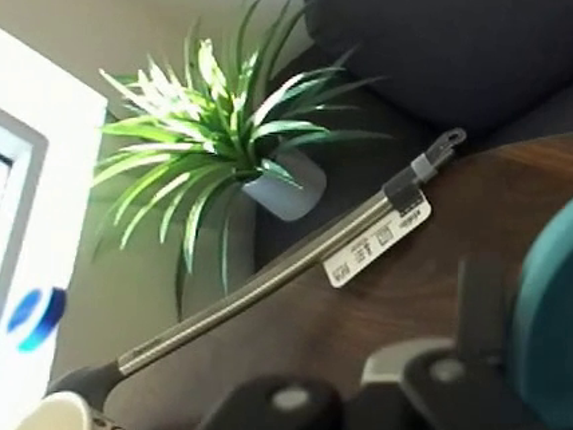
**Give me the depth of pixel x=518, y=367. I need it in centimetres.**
15cm

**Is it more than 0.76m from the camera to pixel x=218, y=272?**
Yes

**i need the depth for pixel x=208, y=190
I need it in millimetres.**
1477mm

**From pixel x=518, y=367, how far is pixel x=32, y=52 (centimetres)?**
171cm

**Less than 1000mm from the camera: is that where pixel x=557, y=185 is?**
Yes

